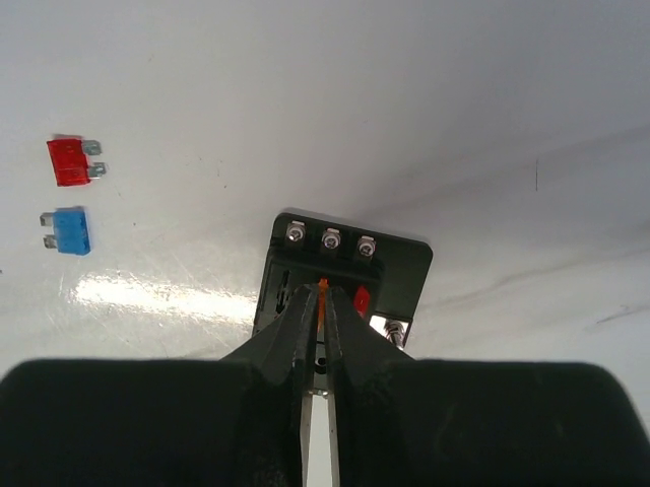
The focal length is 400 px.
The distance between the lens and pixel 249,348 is 8.7 centimeters.
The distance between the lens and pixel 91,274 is 18.0 centimeters.
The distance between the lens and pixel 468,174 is 17.0 centimeters.
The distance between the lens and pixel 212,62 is 15.4 centimeters.
